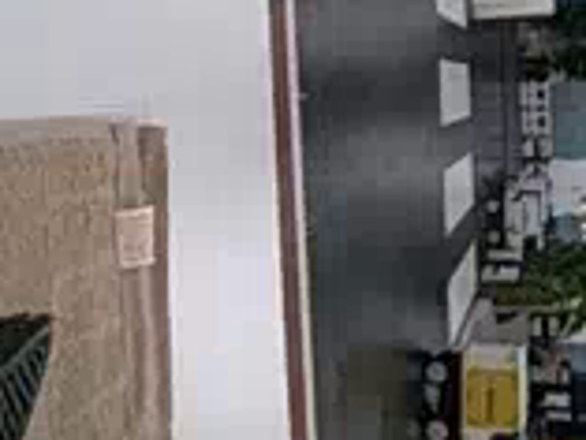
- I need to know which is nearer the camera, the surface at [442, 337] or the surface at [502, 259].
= surface at [442, 337]
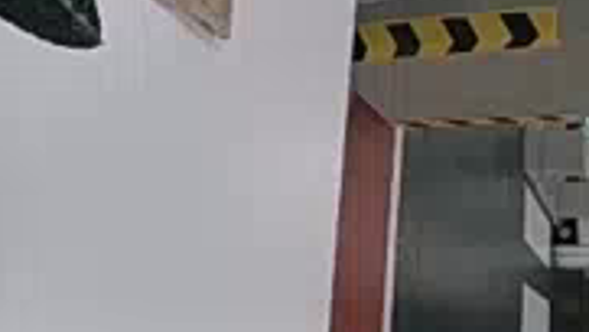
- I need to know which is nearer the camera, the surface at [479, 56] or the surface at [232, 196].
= surface at [232, 196]
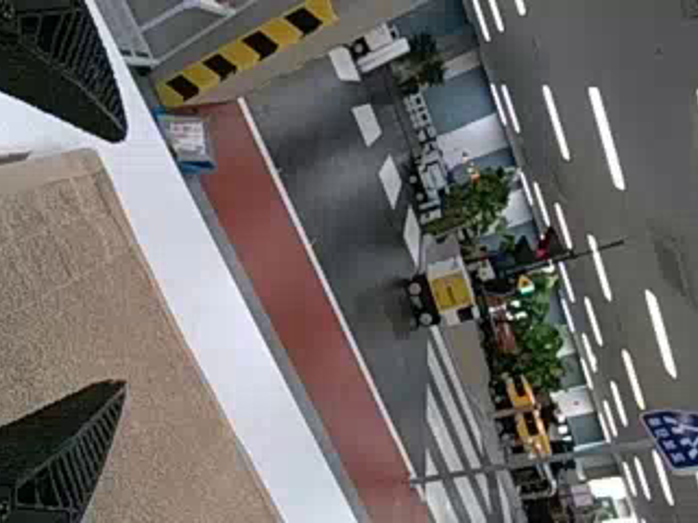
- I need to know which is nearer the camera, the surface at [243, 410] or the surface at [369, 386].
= surface at [243, 410]
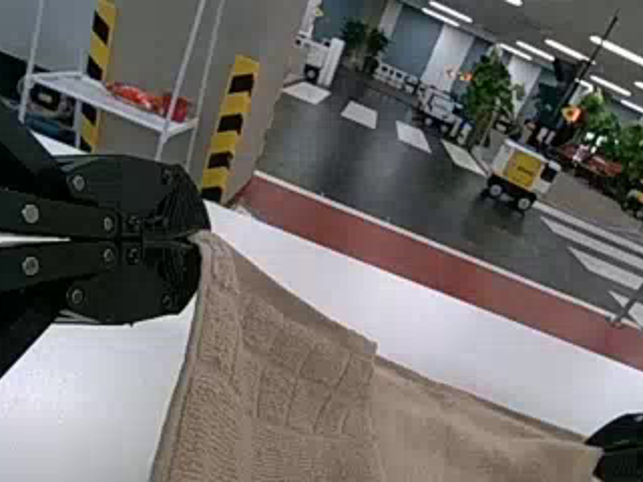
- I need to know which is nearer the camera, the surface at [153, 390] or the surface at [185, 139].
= surface at [153, 390]
